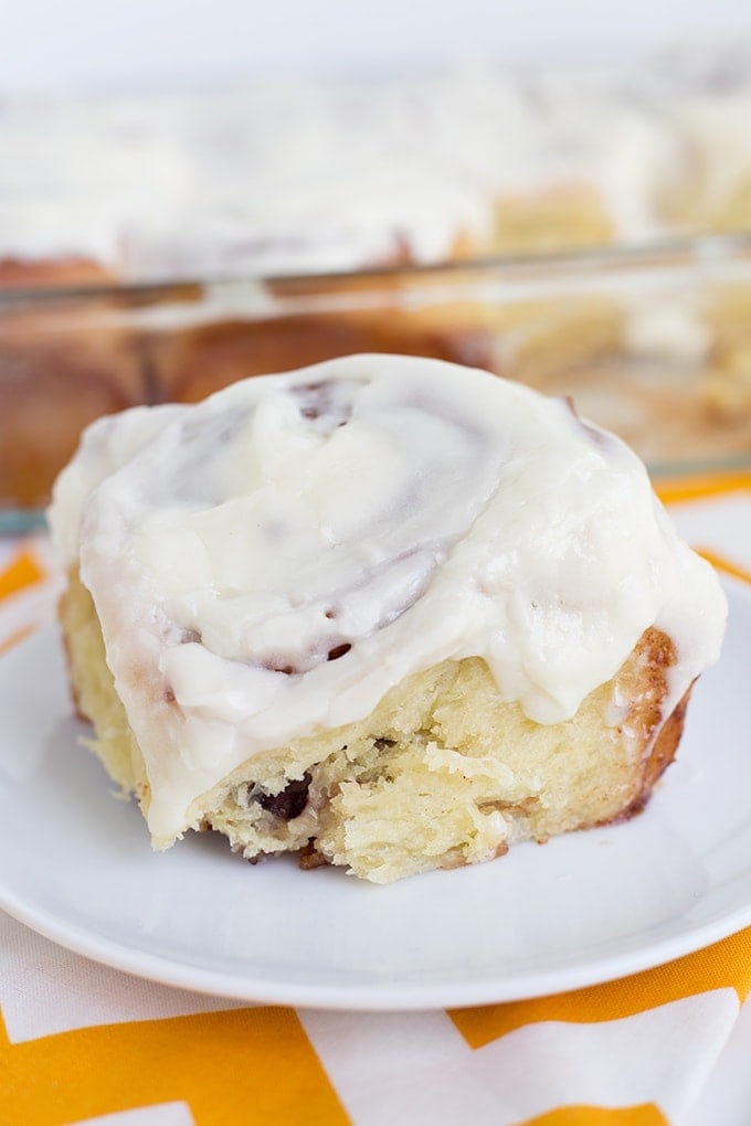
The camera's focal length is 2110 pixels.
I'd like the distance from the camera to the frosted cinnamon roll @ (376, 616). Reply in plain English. The distance from the camera to the frosted cinnamon roll @ (376, 616) is 28.2 cm.
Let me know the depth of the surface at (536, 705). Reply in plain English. From the lens, the surface at (536, 705) is about 28.8 cm away.
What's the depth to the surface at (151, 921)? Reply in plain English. The camera sees the surface at (151, 921) at a depth of 27.7 cm.
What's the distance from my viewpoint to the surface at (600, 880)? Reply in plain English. The surface at (600, 880) sits 28.5 cm from the camera.
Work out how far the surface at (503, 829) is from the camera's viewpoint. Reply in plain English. The range from the camera to the surface at (503, 829) is 29.1 cm.
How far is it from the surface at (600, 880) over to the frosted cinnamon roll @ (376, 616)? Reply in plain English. Going straight from the surface at (600, 880) to the frosted cinnamon roll @ (376, 616) covers 4.7 cm.
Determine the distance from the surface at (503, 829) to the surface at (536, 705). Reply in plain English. The real-world distance between the surface at (503, 829) and the surface at (536, 705) is approximately 1.8 cm.
